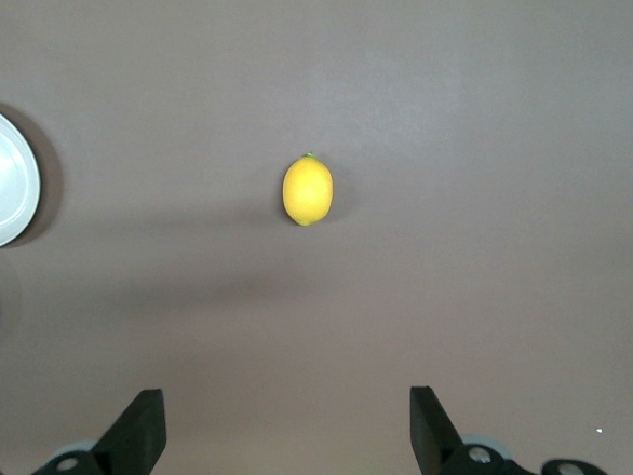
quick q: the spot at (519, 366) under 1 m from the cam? yep
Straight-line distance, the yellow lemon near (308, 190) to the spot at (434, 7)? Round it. approx. 0.28 m
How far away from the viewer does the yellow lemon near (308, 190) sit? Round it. approx. 0.51 m
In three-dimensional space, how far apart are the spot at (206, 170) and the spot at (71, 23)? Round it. approx. 0.24 m
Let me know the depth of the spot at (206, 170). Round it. approx. 0.56 m
